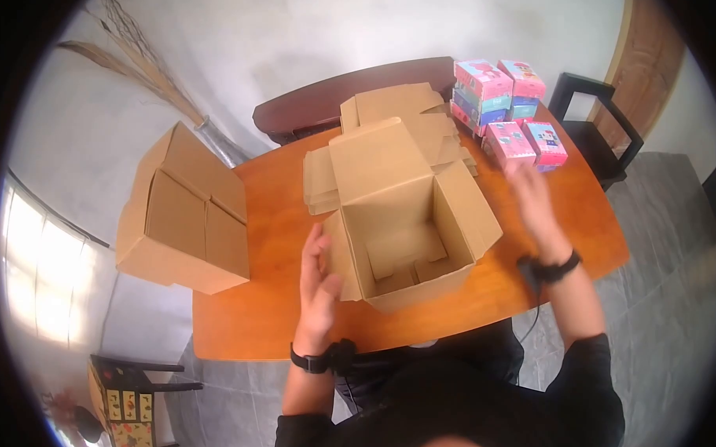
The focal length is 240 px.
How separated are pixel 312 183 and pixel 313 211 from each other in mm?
75

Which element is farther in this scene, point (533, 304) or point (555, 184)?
point (555, 184)

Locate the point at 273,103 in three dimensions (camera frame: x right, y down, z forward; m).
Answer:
(-0.324, -0.457, 0.797)

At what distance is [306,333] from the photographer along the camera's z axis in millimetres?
314

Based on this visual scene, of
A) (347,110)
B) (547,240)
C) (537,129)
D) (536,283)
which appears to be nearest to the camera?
(547,240)

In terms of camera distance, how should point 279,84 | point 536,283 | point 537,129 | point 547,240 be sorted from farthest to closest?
1. point 279,84
2. point 537,129
3. point 536,283
4. point 547,240

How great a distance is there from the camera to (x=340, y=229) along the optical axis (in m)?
0.35

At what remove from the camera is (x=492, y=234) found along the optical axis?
0.880 ft

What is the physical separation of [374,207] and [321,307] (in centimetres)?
17.5

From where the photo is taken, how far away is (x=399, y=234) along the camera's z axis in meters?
0.48

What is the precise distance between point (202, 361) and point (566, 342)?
77.45 inches

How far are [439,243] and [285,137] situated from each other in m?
0.61

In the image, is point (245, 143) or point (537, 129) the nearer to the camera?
point (537, 129)

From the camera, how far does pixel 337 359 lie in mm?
351

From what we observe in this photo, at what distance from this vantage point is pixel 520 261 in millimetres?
330

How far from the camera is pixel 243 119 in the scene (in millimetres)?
919

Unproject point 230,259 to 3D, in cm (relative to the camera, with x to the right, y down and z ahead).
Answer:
(-28.6, 7.5, 48.2)

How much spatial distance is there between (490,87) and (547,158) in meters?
0.20

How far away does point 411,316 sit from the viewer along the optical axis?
16.36 inches

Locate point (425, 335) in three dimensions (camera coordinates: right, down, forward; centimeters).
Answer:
(12.2, 20.4, 39.6)

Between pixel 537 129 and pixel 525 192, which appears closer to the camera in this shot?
pixel 525 192

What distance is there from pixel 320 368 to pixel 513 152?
0.55 meters

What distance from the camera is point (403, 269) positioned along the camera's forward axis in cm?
44.2
